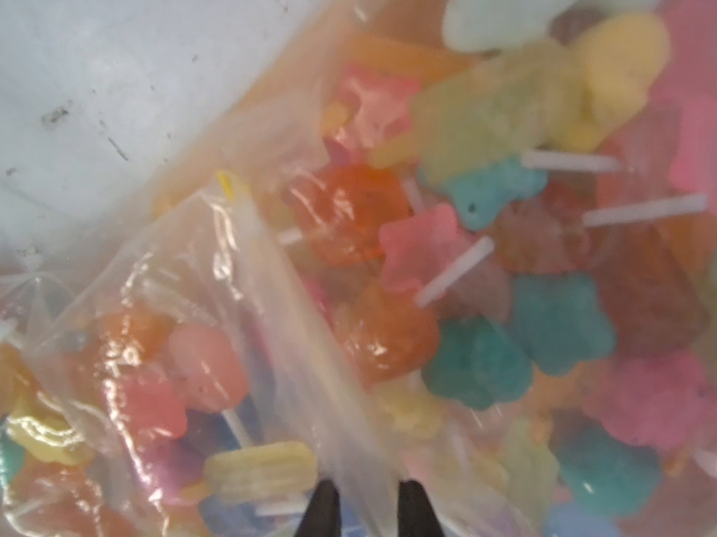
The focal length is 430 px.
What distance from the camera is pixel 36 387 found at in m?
0.115

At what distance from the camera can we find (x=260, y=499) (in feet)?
0.384

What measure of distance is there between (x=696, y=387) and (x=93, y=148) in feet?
0.459

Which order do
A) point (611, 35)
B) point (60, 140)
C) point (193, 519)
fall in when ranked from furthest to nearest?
point (193, 519), point (60, 140), point (611, 35)

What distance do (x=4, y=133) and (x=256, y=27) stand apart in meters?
0.065

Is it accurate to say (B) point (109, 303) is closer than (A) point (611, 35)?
No

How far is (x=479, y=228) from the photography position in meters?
0.078

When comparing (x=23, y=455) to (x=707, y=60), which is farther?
(x=23, y=455)

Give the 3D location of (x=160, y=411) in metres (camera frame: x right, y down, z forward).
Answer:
(-0.048, 0.033, 0.109)

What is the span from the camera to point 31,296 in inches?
4.47

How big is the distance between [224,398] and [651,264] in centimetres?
9.6

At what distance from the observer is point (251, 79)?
0.297 ft

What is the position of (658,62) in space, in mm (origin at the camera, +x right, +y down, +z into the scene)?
(52, -33, 72)

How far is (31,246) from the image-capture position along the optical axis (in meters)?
0.114

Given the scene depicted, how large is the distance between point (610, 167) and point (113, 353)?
11.2 centimetres

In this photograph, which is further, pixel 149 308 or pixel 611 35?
pixel 149 308

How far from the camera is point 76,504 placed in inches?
5.09

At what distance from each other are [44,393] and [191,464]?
4.0 cm

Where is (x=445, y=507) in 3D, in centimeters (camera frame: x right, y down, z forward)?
(2.3, 5.9, 11.4)

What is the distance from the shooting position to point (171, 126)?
0.097 meters

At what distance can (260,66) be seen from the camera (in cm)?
8.9

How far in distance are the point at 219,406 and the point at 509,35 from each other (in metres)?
0.097

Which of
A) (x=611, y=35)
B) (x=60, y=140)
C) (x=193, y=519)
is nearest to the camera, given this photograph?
(x=611, y=35)
